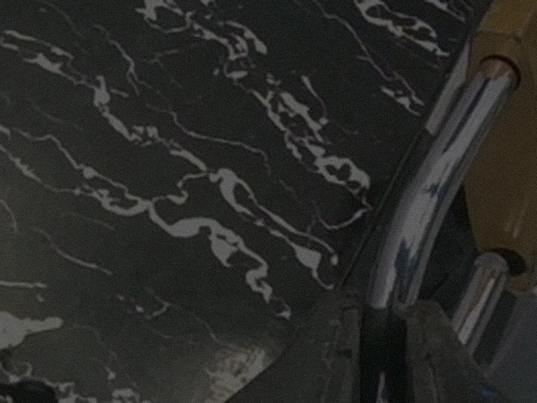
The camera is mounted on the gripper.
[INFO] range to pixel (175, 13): 65.1 cm
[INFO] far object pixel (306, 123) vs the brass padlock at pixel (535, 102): pixel (306, 123)
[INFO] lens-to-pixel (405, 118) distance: 69.7 cm
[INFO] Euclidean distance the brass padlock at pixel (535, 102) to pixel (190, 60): 49.6 cm
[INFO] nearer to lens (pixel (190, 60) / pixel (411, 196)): pixel (411, 196)
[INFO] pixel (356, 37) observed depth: 71.0 cm
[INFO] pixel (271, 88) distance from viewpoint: 65.8 cm
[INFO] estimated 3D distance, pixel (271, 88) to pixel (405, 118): 11.5 cm
